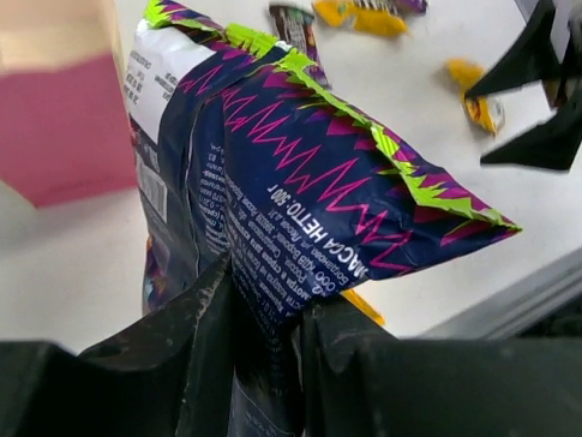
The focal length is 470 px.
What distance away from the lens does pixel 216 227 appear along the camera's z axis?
13.6 centimetres

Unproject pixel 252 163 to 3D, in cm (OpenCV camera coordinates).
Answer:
(-1.0, -1.4, 11.7)

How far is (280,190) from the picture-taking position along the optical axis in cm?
11.2

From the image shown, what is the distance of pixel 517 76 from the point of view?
1.582 ft

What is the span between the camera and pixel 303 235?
0.346ft

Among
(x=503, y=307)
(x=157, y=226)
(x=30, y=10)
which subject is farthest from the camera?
(x=503, y=307)

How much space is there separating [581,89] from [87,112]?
1.253 ft

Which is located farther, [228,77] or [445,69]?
[445,69]

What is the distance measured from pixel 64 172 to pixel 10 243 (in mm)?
125

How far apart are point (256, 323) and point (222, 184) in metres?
0.041

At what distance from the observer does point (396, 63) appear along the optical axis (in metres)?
0.640

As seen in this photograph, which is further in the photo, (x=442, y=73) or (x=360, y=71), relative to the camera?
(x=442, y=73)

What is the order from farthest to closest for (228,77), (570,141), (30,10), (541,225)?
(541,225)
(30,10)
(570,141)
(228,77)

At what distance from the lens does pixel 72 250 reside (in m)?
0.469

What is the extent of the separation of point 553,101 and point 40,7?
0.531 metres

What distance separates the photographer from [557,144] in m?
0.424

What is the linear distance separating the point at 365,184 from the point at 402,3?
60.3cm

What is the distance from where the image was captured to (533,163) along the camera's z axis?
1.481 ft

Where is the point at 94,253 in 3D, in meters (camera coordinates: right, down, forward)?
(-0.200, 0.036, 0.475)

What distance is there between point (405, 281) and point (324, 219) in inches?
19.28

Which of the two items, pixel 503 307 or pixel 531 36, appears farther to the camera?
pixel 503 307

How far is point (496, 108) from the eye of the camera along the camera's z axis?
25.48 inches

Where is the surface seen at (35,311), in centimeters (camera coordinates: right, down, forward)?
(-24.6, 8.9, 44.8)
